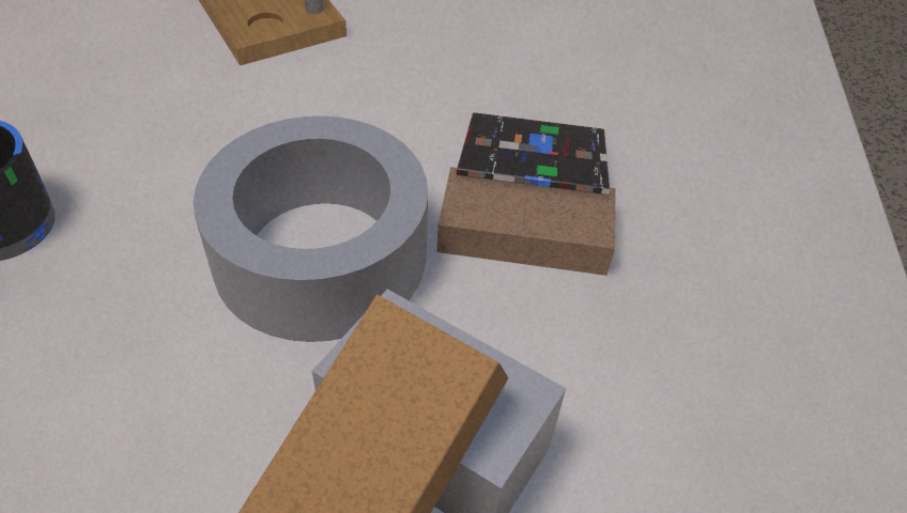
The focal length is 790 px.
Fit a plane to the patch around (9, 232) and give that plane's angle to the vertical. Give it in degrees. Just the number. 2
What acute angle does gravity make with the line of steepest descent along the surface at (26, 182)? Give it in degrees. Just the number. 0
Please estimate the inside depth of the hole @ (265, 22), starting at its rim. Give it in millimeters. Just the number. 4
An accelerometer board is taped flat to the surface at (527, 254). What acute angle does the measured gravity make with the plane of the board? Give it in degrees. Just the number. 0
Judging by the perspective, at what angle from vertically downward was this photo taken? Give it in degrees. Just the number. 41
